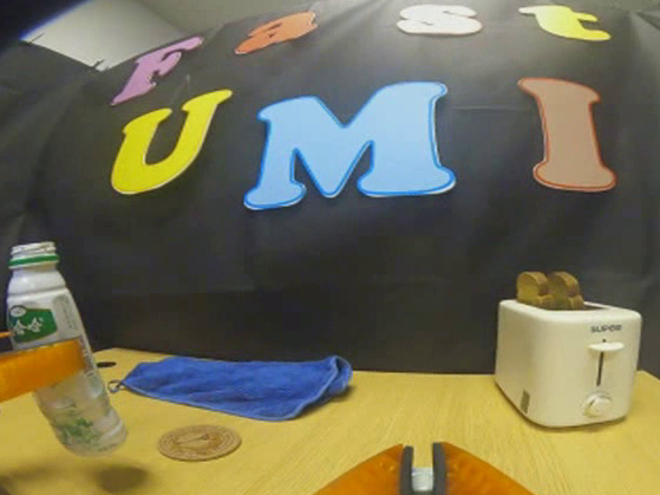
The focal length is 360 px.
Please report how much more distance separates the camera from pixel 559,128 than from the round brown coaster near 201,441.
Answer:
Around 8.1 inches
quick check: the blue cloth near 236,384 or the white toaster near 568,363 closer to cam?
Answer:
The white toaster
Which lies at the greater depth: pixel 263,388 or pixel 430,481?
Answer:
Pixel 263,388
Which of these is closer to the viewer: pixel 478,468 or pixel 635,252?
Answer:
Pixel 478,468
